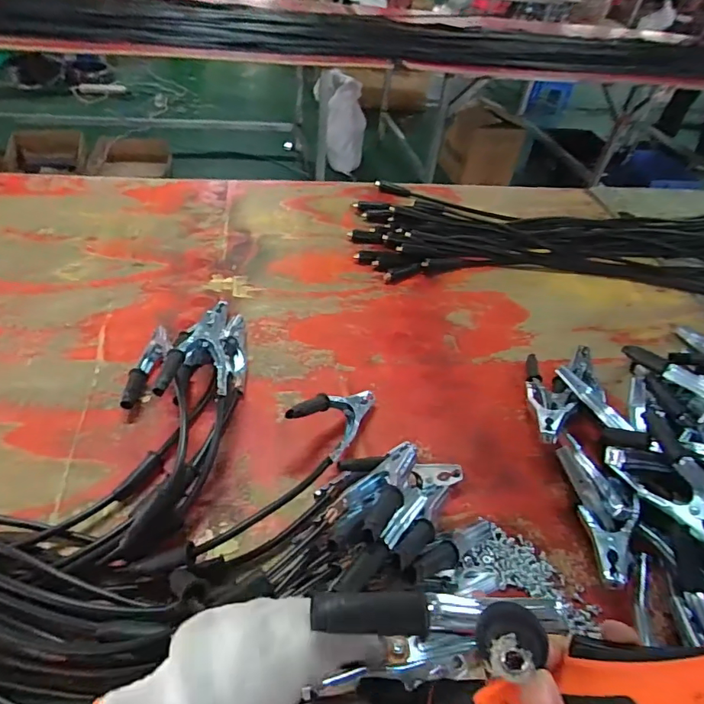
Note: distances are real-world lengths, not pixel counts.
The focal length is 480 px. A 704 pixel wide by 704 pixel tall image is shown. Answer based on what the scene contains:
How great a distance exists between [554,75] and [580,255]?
163.7 cm

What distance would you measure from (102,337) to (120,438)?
0.198 metres

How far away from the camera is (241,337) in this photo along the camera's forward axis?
710 mm

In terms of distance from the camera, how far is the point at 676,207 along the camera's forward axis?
44.96 inches

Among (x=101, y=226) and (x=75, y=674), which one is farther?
(x=101, y=226)

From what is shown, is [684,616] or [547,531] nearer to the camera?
[684,616]

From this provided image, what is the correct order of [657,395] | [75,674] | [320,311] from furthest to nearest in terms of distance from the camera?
[320,311] → [657,395] → [75,674]

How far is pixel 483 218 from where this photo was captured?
40.43 inches

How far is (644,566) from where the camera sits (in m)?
0.502

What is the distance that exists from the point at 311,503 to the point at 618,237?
91.9cm

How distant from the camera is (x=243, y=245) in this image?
0.940 meters

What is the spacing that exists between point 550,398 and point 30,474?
648mm

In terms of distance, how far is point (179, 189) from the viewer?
41.69 inches

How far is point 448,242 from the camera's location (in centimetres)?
93.5

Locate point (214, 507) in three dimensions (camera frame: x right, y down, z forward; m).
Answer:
(-0.156, 0.176, 0.546)

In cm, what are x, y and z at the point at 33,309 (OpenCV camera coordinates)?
(-49.3, -6.6, 74.6)

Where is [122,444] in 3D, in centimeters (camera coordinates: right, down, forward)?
(-27.9, 11.3, 58.7)

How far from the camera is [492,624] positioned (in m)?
0.229

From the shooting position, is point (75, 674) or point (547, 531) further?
point (547, 531)

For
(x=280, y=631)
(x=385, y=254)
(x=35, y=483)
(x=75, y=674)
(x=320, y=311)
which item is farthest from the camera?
(x=385, y=254)

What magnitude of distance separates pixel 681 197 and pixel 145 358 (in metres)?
1.243

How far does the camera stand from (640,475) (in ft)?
2.007

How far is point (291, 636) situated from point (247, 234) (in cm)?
83.2
